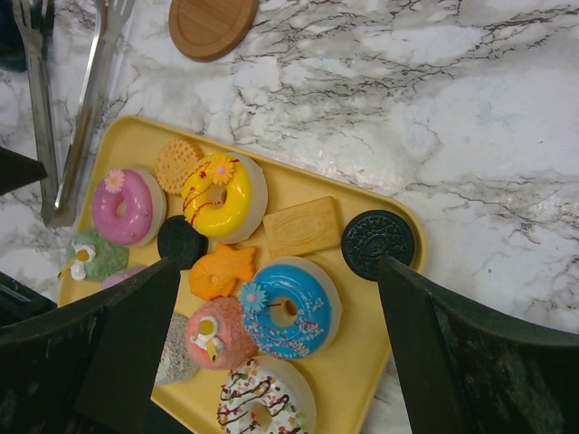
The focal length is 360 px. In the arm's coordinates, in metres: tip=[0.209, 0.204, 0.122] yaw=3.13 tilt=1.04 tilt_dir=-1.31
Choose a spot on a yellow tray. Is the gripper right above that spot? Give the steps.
Yellow tray: pixel (342, 374)
Going straight down, the gripper lands at: (342, 261)
Gap right in the picture ≈ -0.006 m
Gap up in the picture ≈ -0.077 m
Picture right, in the arm's axes = (cos(yaw), sin(yaw)) = (cos(3.13), sin(3.13)) = (-1.000, 0.012)
Picture up, in the arm's axes = (-sin(yaw), cos(yaw)) = (-0.012, -1.000)
Move = gap right × picture right + gap up × picture up = -0.006 × (-1.000, 0.012) + (-0.077) × (-0.012, -1.000) = (0.007, 0.077) m
Goal = tip + move = (0.209, 0.204) + (0.007, 0.077) = (0.216, 0.281) m
Length of the move = √(0.007² + 0.077²) = 0.077 m
Lined up (within 0.02 m)? 0.077 ≥ 0.02, so no
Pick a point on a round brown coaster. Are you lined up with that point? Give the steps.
Round brown coaster: pixel (205, 27)
Going straight down, the gripper lands at: (342, 261)
Gap right in the picture ≈ -0.115 m
Gap up in the picture ≈ 0.200 m
Picture right, in the arm's axes = (cos(yaw), sin(yaw)) = (cos(3.13), sin(3.13)) = (-1.000, 0.012)
Picture up, in the arm's axes = (-sin(yaw), cos(yaw)) = (-0.012, -1.000)
Move = gap right × picture right + gap up × picture up = -0.115 × (-1.000, 0.012) + 0.200 × (-0.012, -1.000) = (0.113, -0.201) m
Goal = tip + move = (0.209, 0.204) + (0.113, -0.201) = (0.322, 0.003) m
Length of the move = √(0.113² + (-0.201)²) = 0.231 m
Lined up (within 0.02 m)? 0.231 ≥ 0.02, so no
